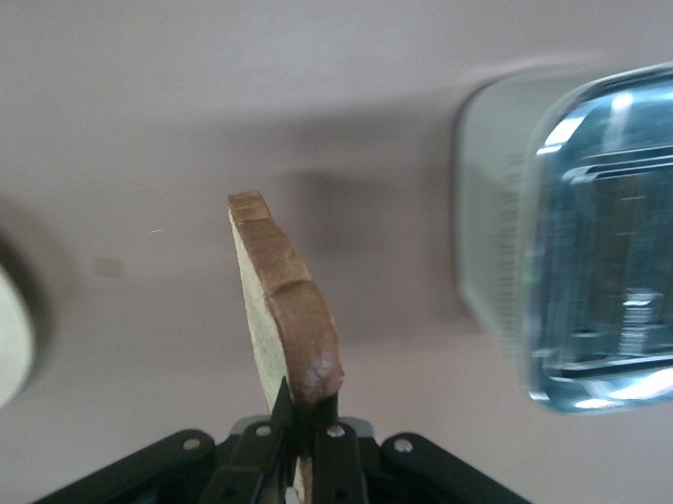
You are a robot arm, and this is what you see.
Judge whether the bread at pixel <281, 315> lies more than 0.08 m away from the camera.
Answer: yes
What is the Euclidean distance between the toaster at pixel <568, 242> and the bread at pixel <281, 315> in metres?
Answer: 0.210 m
Please tell me the depth of the point at <473, 185> as seen from the camera. Answer in metres.
Answer: 0.371 m
What is the depth value of the point at <138, 221> in metres?
Answer: 0.433 m
